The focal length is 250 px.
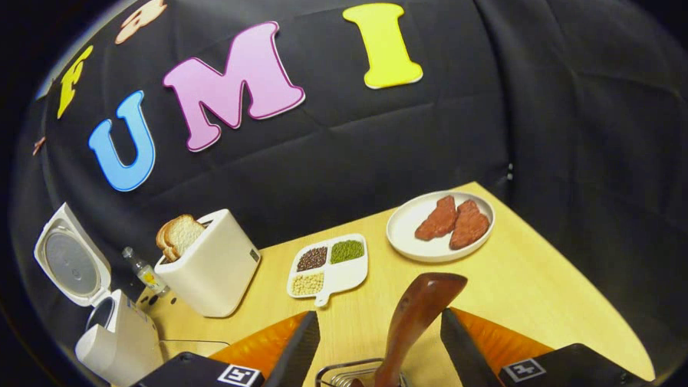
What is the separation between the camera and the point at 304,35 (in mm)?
486

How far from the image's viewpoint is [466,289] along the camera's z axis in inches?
11.01

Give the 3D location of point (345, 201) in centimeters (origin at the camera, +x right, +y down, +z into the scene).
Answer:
(0.4, 2.4, 67.0)

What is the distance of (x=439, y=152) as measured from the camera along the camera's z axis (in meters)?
0.643

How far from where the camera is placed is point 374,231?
0.503 m

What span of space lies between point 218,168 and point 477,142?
0.747m

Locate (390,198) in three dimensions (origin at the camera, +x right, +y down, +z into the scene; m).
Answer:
(0.130, 0.014, 0.681)

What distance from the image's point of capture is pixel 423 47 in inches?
20.44

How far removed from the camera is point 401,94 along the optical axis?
57.0 cm

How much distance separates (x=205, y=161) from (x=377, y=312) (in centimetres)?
58.7

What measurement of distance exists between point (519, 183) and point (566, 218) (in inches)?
8.67

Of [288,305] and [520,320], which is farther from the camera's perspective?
[288,305]

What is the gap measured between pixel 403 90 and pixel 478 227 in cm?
43.1

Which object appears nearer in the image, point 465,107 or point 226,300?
point 226,300

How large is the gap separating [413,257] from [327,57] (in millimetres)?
546

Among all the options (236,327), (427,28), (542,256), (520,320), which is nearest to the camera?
(520,320)

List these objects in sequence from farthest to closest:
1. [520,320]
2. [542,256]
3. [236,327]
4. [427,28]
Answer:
1. [427,28]
2. [236,327]
3. [542,256]
4. [520,320]

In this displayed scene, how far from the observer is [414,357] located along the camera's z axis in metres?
0.214

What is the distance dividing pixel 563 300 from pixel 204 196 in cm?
81.8

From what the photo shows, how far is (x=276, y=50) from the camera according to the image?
494 mm

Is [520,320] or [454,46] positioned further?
[454,46]

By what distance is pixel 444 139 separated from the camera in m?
0.628

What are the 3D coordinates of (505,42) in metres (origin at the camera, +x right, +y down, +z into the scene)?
(0.447, -0.527, 0.462)
